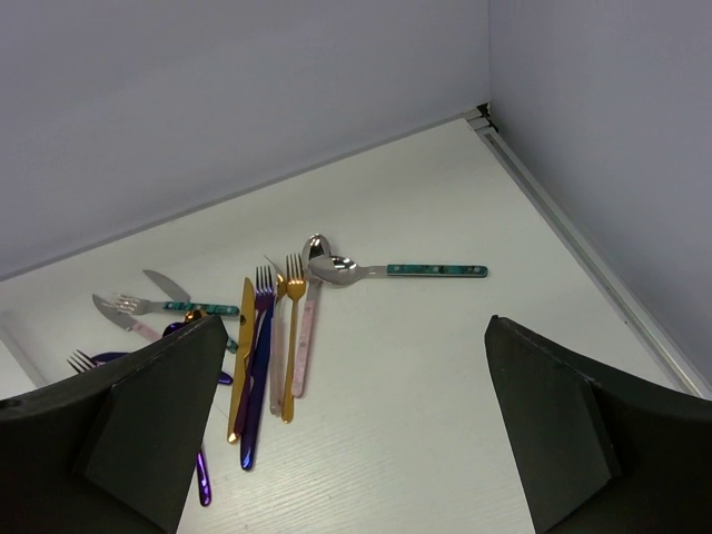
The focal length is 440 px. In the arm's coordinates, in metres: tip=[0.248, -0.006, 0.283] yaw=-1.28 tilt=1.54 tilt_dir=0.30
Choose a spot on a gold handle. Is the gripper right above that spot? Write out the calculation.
Gold handle: pixel (287, 401)
Spot straight below the gripper: (436, 499)
Error right in the image ≈ -0.142 m
Error up in the image ≈ 0.098 m
Image right, in the arm's axes = (cos(yaw), sin(yaw)) = (cos(-1.28), sin(-1.28)) = (0.287, -0.958)
Image up, in the arm's axes = (-sin(yaw), cos(yaw)) = (0.958, 0.287)
Move = error right · image right + error up · image up = -0.142 · (0.287, -0.958) + 0.098 · (0.958, 0.287) = (0.053, 0.164) m
Goal = tip + move = (0.248, -0.006) + (0.053, 0.164) = (0.301, 0.158) m
Distance to move = √(0.053² + 0.164²) = 0.172 m
Lined up (within 0.02 m)? 0.172 ≥ 0.02, so no
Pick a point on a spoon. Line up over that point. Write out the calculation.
Spoon: pixel (335, 269)
Spot straight below the gripper: (436, 499)
Error right in the image ≈ -0.091 m
Error up in the image ≈ 0.253 m
Image right, in the arm's axes = (cos(yaw), sin(yaw)) = (cos(-1.28), sin(-1.28)) = (0.287, -0.958)
Image up, in the arm's axes = (-sin(yaw), cos(yaw)) = (0.958, 0.287)
Move = error right · image right + error up · image up = -0.091 · (0.287, -0.958) + 0.253 · (0.958, 0.287) = (0.216, 0.160) m
Goal = tip + move = (0.248, -0.006) + (0.216, 0.160) = (0.464, 0.154) m
Distance to move = √(0.216² + 0.160²) = 0.269 m
Lined up before moving (within 0.02 m)? 0.269 ≥ 0.02, so no
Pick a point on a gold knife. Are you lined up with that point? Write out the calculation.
Gold knife: pixel (248, 289)
Spot straight below the gripper: (436, 499)
Error right in the image ≈ -0.211 m
Error up in the image ≈ 0.252 m
Image right, in the arm's axes = (cos(yaw), sin(yaw)) = (cos(-1.28), sin(-1.28)) = (0.287, -0.958)
Image up, in the arm's axes = (-sin(yaw), cos(yaw)) = (0.958, 0.287)
Move = error right · image right + error up · image up = -0.211 · (0.287, -0.958) + 0.252 · (0.958, 0.287) = (0.181, 0.274) m
Goal = tip + move = (0.248, -0.006) + (0.181, 0.274) = (0.429, 0.268) m
Distance to move = √(0.181² + 0.274²) = 0.328 m
Lined up (within 0.02 m)? 0.328 ≥ 0.02, so no
